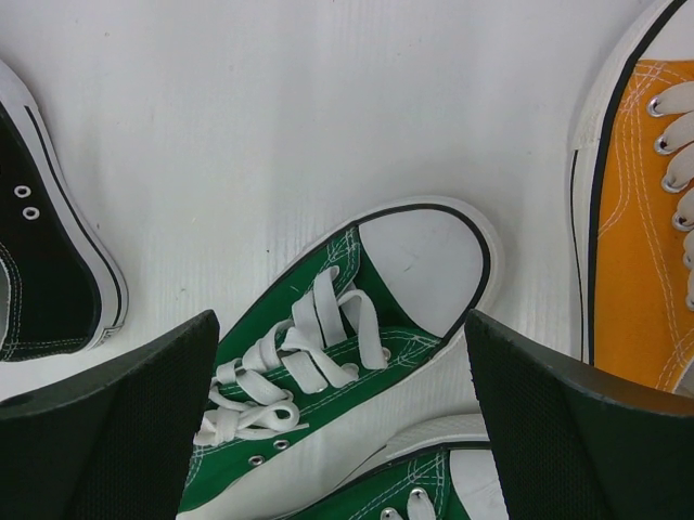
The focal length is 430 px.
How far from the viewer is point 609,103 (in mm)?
194

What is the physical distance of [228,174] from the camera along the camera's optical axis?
277 millimetres

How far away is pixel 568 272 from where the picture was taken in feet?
0.738

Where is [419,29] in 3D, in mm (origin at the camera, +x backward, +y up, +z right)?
(-245, 135, 43)

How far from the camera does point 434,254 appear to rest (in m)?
0.204

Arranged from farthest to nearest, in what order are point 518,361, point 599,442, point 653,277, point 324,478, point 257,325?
point 324,478
point 257,325
point 653,277
point 518,361
point 599,442

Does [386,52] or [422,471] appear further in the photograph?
[386,52]

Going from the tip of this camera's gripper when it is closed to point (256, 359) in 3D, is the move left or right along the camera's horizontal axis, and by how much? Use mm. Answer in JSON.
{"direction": "left", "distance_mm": 40}

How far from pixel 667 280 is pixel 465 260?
0.268ft

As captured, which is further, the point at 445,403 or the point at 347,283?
the point at 445,403

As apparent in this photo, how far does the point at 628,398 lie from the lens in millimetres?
72

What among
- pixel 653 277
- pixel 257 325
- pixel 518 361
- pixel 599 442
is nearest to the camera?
pixel 599 442

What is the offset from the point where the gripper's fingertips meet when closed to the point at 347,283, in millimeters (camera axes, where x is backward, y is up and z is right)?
(-58, 10, 3)

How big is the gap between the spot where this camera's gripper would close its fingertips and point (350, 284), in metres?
0.061

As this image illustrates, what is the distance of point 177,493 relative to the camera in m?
0.112

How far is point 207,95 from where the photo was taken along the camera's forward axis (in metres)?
0.281

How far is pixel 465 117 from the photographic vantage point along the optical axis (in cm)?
23.9

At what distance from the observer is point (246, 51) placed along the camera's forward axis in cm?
27.4

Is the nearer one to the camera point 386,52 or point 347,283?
point 347,283

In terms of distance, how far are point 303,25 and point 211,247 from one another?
15.3 cm

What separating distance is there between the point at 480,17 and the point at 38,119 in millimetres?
314

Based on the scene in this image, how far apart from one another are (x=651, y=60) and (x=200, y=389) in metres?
0.226

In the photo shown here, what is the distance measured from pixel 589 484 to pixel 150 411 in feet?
0.298

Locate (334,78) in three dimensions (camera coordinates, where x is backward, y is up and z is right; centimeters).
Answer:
(-25.9, 11.2, -0.6)

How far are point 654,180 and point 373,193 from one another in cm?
13.7

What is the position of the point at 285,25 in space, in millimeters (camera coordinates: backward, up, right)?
(-267, 150, -37)

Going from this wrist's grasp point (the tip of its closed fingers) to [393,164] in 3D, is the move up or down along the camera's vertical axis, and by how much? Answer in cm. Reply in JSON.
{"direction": "up", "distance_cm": 7.8}
